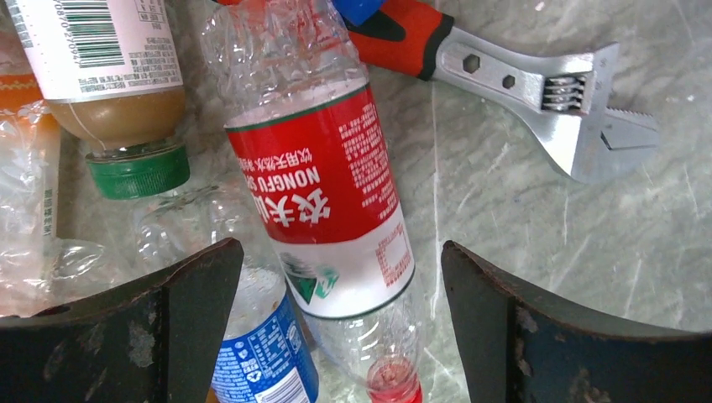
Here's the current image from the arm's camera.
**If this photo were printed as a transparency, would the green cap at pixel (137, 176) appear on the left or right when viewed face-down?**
right

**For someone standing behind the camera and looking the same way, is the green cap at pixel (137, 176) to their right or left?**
left

